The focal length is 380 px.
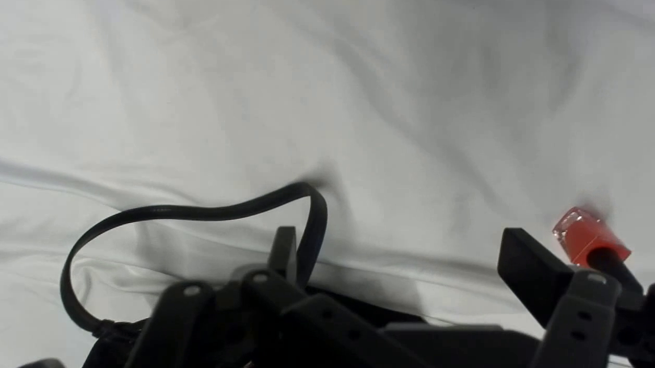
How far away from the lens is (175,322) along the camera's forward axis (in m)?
0.095

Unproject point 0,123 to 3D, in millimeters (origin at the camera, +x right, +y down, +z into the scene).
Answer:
(-320, -59, 376)

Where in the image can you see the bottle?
[586,235]

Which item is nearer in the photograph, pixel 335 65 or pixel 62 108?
pixel 335 65

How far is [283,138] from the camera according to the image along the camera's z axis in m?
0.321

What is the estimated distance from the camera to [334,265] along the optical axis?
35.6cm

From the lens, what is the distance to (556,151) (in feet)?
0.923

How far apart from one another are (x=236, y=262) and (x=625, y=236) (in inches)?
13.09

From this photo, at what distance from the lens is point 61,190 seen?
0.394 m

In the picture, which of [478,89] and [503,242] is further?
[478,89]

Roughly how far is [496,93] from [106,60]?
31.2 centimetres

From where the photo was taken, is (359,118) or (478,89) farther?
(359,118)

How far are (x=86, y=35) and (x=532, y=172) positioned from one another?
0.372 metres

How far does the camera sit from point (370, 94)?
0.291 metres

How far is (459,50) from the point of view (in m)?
0.266

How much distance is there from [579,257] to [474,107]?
0.125 m

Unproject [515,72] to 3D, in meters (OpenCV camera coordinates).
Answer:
(0.129, -0.077, 0.265)

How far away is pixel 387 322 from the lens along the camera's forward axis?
1.145 ft
